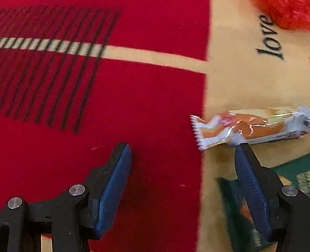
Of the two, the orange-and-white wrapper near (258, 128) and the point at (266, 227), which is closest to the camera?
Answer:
The point at (266, 227) is in front.
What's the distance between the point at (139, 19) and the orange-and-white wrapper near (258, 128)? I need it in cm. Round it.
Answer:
About 12 cm, straight-line.
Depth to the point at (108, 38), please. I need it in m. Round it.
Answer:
Looks like 0.16 m.
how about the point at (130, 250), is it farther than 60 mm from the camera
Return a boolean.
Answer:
true
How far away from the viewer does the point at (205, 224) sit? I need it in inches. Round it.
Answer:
I'd say 5 in.
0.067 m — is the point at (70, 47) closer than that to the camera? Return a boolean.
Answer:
false
